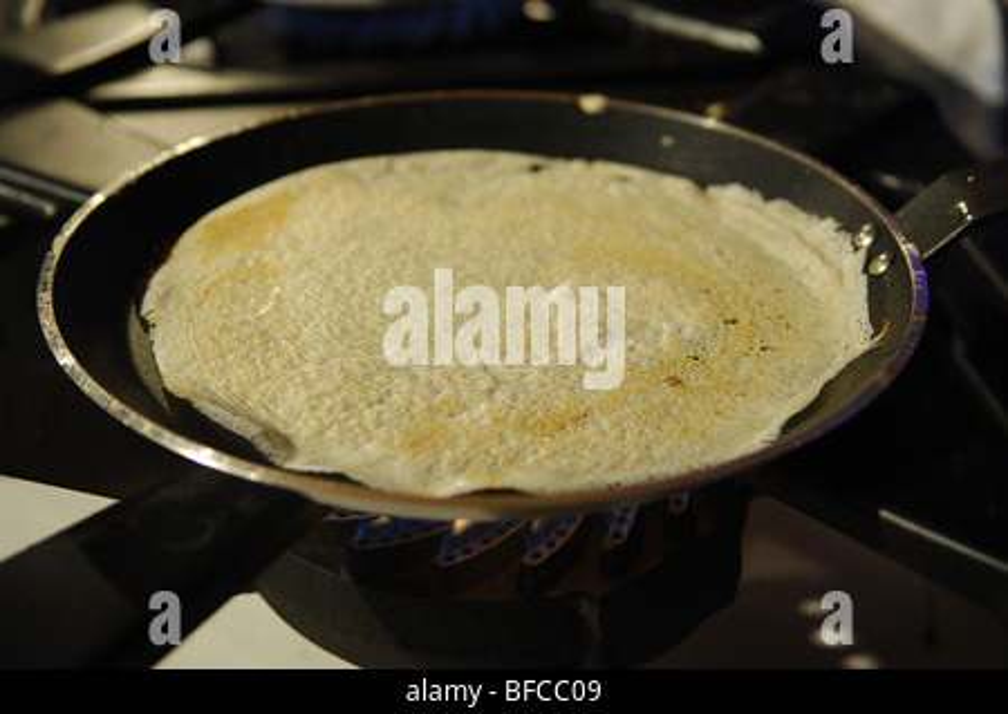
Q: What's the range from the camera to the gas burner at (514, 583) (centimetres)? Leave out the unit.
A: 40.9
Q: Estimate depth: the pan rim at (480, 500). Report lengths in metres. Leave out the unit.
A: 0.334
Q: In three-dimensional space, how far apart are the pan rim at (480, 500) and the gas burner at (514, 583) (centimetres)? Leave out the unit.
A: 8.3
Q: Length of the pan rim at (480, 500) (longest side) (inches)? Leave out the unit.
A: 8.2
